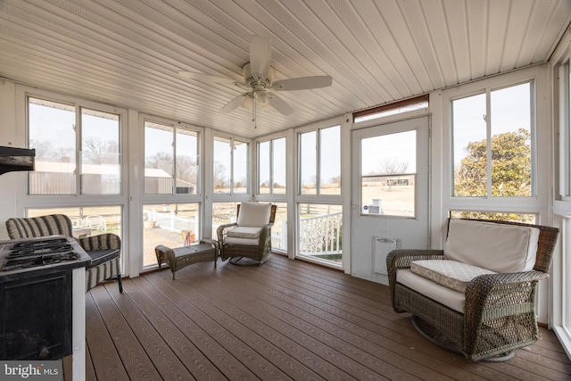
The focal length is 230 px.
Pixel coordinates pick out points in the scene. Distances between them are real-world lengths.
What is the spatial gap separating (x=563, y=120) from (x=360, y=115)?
81.9 inches

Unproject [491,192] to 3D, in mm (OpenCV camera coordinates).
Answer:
(2250, 20, 2504)

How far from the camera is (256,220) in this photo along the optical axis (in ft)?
14.6

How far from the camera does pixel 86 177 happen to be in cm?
318

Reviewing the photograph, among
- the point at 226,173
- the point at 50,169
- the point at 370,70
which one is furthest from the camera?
the point at 226,173

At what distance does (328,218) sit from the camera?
170 inches

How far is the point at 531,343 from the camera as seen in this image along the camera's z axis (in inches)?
70.2

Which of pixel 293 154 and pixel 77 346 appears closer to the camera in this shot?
pixel 77 346

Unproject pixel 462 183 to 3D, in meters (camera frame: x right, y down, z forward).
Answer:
(2.11, -0.08, 2.72)

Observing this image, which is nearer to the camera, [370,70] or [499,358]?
[499,358]

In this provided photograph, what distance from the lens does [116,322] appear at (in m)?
2.22

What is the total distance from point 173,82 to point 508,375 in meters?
3.93

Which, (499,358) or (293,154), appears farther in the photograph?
(293,154)

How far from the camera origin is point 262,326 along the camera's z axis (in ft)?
7.09

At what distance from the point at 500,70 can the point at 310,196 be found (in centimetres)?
293

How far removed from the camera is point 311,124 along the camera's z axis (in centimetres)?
424

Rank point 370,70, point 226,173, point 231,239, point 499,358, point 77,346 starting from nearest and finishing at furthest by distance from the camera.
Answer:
1. point 77,346
2. point 499,358
3. point 370,70
4. point 231,239
5. point 226,173

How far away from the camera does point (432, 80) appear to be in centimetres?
259

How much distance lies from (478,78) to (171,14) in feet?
10.1

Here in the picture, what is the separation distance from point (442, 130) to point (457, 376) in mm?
2482

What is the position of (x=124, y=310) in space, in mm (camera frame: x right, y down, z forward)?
(-1725, 1290, 2451)

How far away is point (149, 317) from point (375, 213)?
3070 mm

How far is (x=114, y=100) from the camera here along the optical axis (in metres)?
3.12
